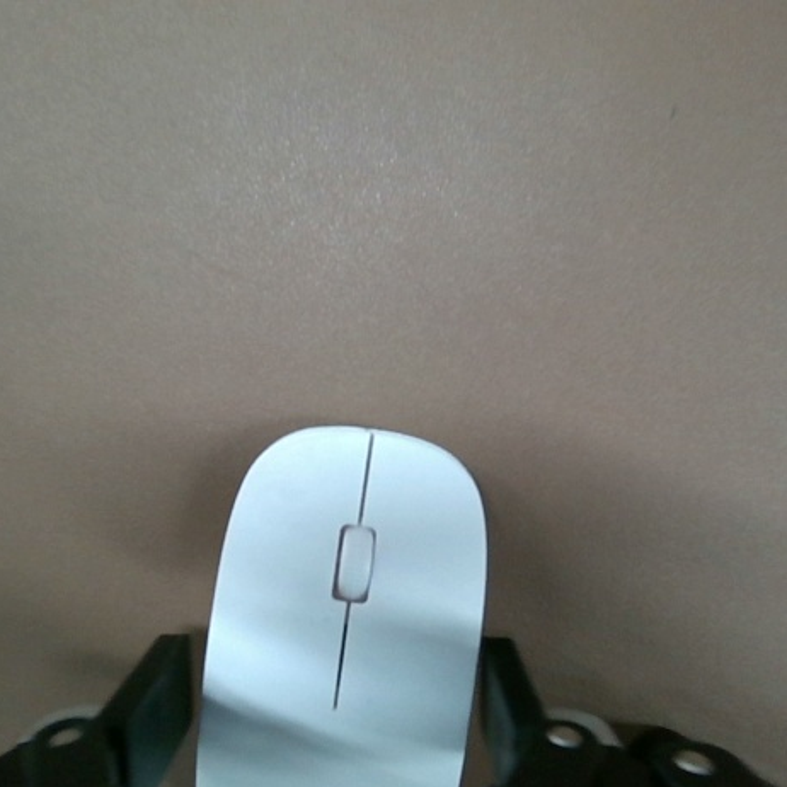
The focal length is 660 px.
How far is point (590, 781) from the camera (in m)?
0.10
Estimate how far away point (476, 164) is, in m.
0.15
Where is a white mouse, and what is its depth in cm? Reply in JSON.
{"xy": [350, 600], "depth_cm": 14.4}
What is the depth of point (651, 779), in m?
0.10
